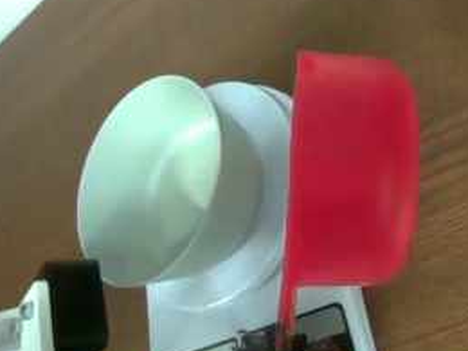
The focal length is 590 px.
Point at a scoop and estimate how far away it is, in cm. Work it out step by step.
Location: (353, 164)
Opposite edges: (289, 190), (416, 198)
Size in pixels = √((416 − 289)² + (198 − 190)²) = 127 px
Actual size ≈ 2.3 cm
Depth = focal length × actual size ÷ size in pixels = 590 × 2.3 ÷ 127 = 10.7 cm
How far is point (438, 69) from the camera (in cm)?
32.9
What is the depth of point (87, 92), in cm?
55.4
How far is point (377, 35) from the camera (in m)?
0.36
